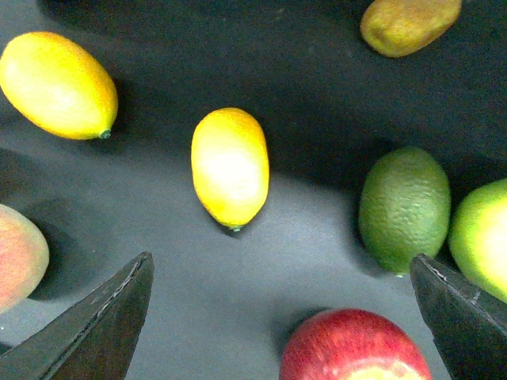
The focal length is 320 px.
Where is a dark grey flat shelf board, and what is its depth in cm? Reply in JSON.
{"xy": [302, 79], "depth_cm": 26.8}
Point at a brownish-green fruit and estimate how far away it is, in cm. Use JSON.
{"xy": [410, 24], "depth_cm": 23.2}
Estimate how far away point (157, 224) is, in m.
0.244
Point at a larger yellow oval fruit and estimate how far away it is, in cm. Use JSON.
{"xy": [57, 84], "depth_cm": 20.7}
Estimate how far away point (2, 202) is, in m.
0.248
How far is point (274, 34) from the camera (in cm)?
27.8
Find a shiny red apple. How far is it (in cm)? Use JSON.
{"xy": [352, 348], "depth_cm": 16.8}
